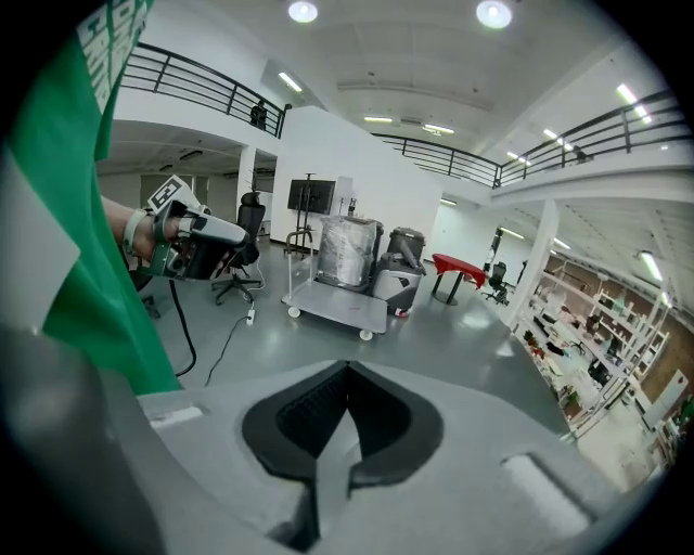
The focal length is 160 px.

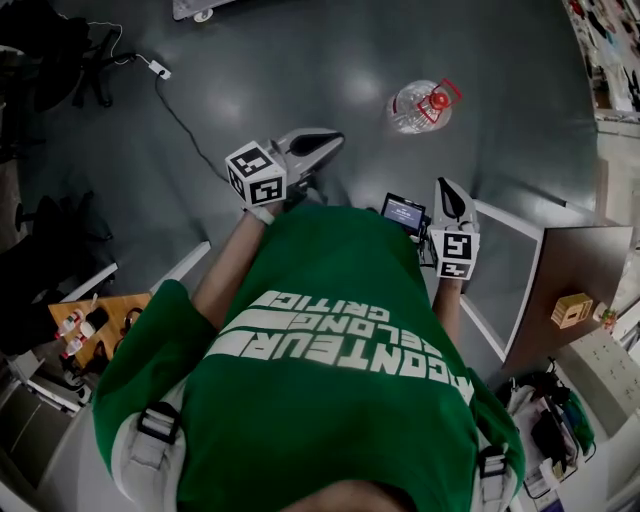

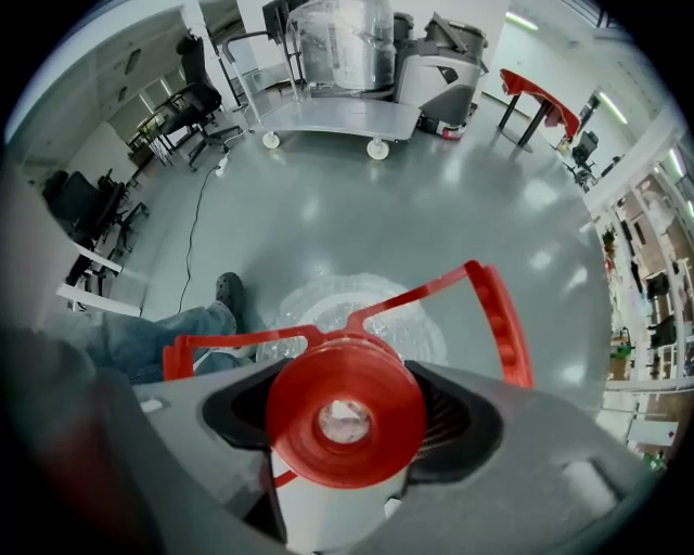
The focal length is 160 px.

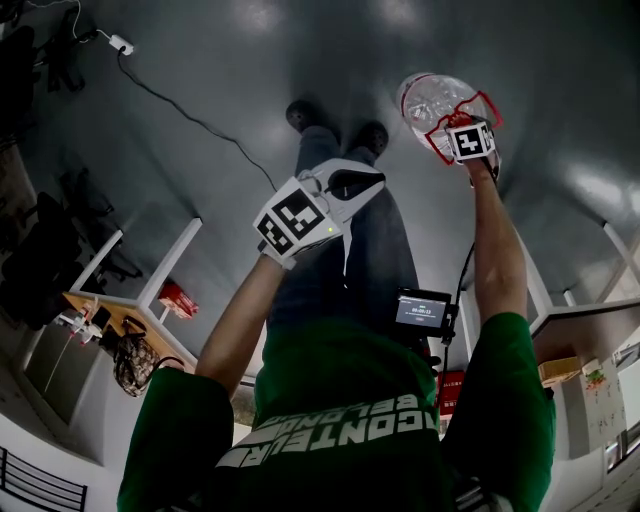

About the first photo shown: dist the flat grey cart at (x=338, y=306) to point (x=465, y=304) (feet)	8.9
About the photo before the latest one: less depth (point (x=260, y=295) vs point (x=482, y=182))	point (x=260, y=295)
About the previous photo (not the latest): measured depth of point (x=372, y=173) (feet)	2.6
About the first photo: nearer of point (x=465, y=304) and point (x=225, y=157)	point (x=465, y=304)
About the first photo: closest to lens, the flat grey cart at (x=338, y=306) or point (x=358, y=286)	flat grey cart at (x=338, y=306)
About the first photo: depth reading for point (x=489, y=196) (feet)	11.2
